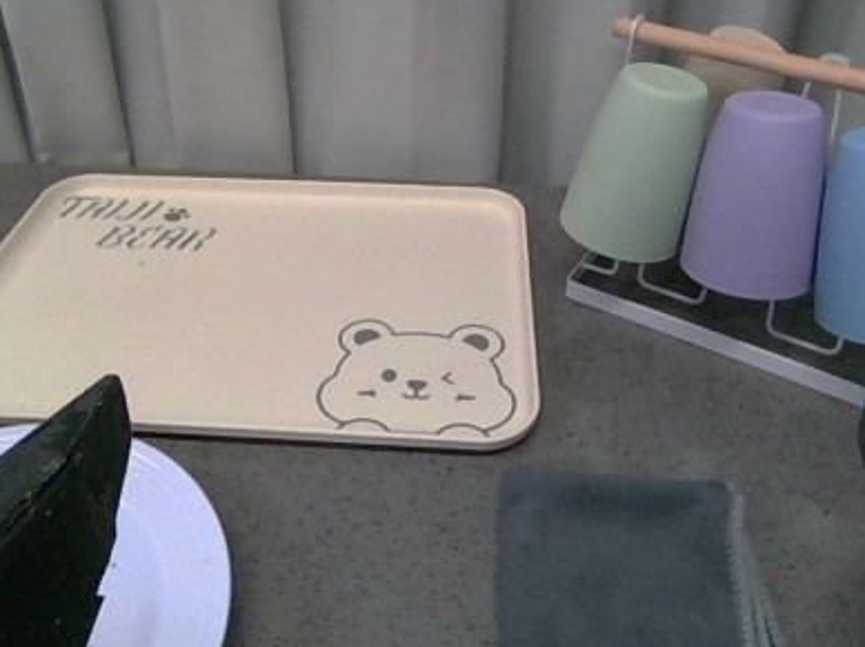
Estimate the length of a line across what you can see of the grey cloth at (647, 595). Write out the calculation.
Actual size: about 12.1 cm
Edge pixels: (496, 595), (766, 595)
Apparent size = 766 - 496 = 270 px
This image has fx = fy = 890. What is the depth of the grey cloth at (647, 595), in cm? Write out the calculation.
Distance = focal length * actual size / apparent size = 890 * 12.1 / 270 = 39.9 cm
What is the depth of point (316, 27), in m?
0.697
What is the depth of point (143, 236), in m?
0.674
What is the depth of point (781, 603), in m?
0.405
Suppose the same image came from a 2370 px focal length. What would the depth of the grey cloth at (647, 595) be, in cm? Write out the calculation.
Distance = focal length * actual size / apparent size = 2370 * 12.1 / 270 = 106.2 cm
